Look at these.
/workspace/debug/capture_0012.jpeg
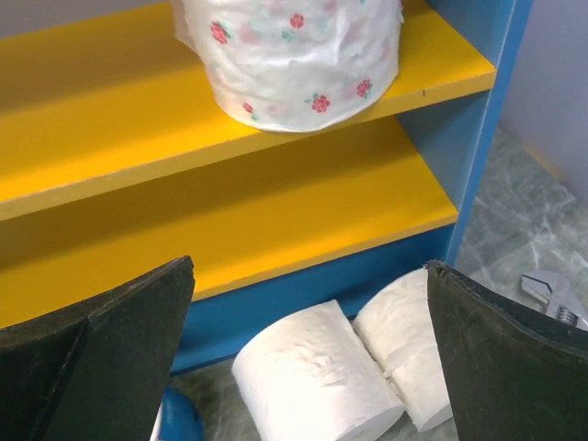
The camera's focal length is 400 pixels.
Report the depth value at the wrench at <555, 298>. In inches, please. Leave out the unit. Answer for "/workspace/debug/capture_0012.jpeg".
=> 15.5
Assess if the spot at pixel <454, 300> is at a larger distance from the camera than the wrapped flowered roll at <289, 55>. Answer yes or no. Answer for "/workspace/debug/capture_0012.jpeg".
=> No
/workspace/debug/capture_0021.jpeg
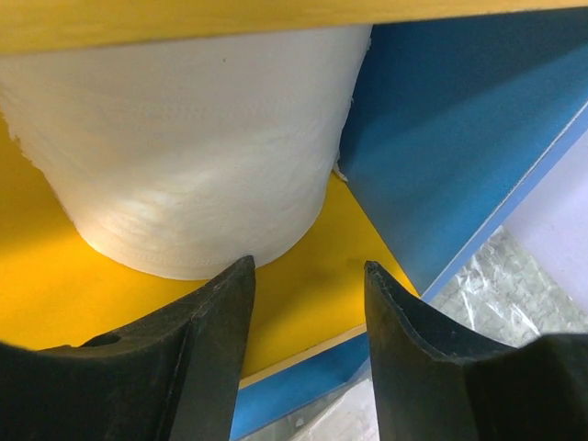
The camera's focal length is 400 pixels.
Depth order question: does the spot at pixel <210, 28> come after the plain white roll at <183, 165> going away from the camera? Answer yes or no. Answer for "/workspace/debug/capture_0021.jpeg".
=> No
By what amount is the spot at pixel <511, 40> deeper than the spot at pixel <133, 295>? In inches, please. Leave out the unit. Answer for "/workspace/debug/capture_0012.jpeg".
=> 3.9
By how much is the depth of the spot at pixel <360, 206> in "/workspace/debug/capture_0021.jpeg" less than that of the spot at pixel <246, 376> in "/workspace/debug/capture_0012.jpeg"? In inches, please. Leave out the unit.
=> 5.5
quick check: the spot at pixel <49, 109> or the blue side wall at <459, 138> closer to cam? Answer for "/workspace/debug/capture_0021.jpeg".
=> spot at pixel <49, 109>
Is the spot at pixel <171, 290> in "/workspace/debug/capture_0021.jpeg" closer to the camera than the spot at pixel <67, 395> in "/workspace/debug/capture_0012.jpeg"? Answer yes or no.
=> No
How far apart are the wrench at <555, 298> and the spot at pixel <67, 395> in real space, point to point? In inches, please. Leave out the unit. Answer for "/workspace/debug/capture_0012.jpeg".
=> 17.5
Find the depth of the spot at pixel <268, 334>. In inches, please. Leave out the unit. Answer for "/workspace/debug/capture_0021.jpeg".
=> 5.7
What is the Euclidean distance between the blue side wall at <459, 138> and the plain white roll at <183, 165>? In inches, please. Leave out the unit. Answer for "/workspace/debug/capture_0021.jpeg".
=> 3.2
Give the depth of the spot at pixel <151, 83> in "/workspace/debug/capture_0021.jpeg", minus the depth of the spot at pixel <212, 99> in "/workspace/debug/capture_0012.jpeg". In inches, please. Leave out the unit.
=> -6.2
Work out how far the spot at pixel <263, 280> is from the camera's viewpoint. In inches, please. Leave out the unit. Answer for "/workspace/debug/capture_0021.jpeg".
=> 6.2
